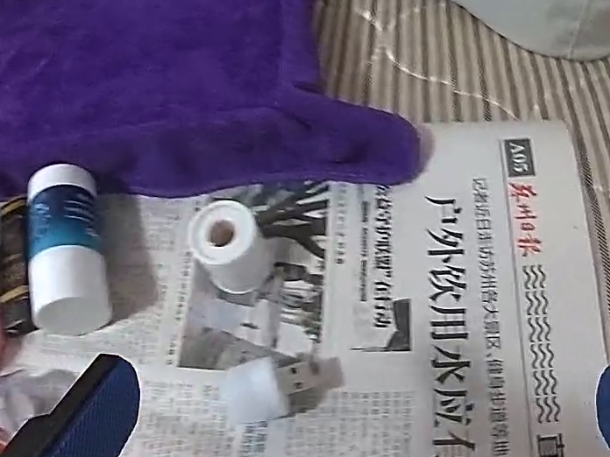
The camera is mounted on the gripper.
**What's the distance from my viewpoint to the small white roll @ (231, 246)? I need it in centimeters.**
The camera is 20.4 cm from the small white roll @ (231, 246).

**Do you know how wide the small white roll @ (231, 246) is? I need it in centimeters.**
2.7 cm, roughly.

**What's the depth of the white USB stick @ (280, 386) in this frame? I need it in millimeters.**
That's 185 mm.

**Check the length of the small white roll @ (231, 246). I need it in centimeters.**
About 4.3 cm.

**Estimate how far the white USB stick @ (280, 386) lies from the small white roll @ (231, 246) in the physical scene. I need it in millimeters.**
Around 57 mm.

